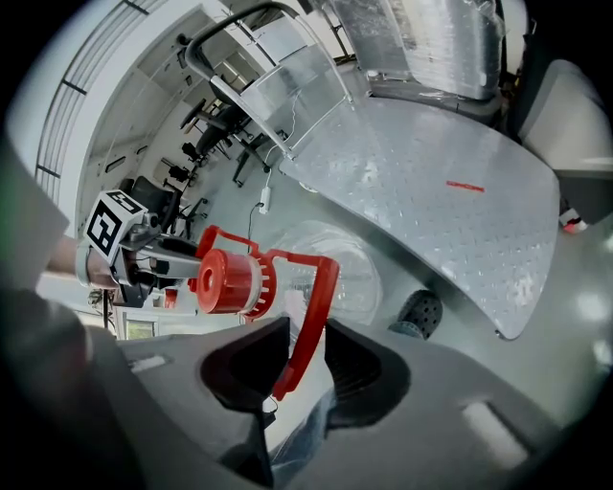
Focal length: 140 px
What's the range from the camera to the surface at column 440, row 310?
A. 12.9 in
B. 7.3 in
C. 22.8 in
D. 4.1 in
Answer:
A
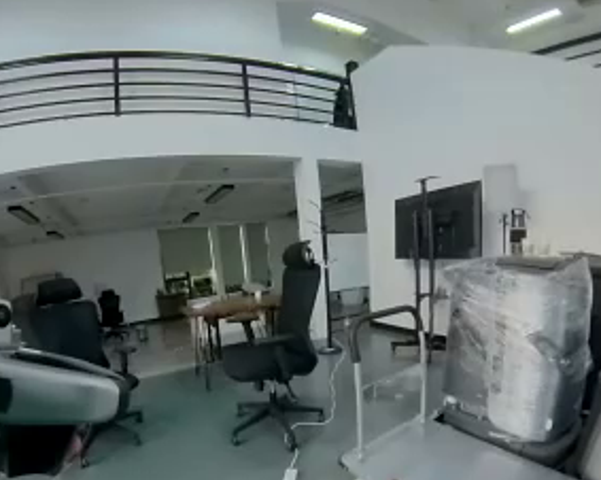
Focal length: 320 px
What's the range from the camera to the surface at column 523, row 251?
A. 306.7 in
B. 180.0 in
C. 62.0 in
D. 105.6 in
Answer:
C
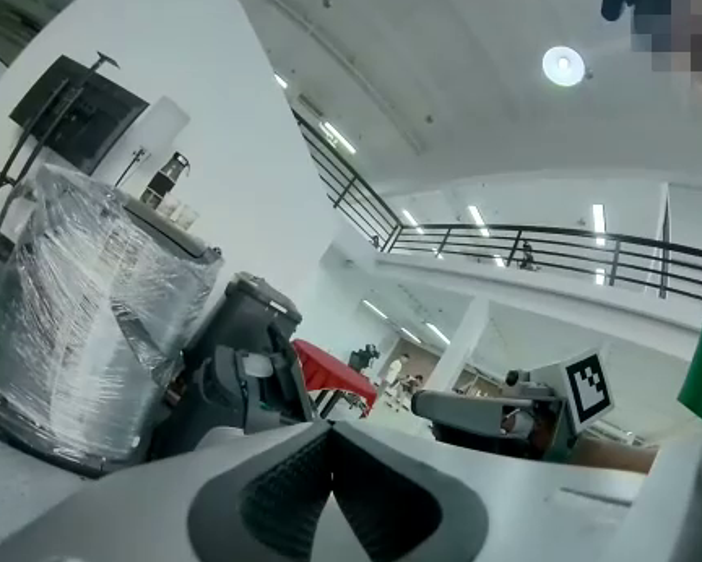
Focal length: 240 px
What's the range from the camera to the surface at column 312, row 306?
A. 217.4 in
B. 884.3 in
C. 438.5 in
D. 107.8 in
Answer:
A
